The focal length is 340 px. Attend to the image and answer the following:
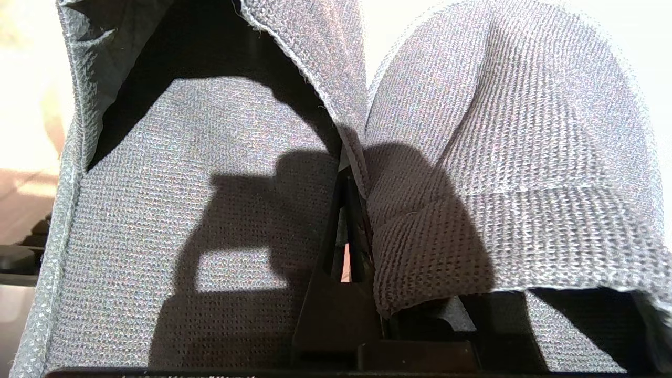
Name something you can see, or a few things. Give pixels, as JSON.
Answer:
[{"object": "slippers", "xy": [473, 157]}]

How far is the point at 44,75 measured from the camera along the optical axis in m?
0.473

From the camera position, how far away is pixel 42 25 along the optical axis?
46.1 cm

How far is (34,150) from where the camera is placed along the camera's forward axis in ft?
1.606

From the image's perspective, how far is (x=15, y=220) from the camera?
0.507 metres

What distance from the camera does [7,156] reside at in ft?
1.604
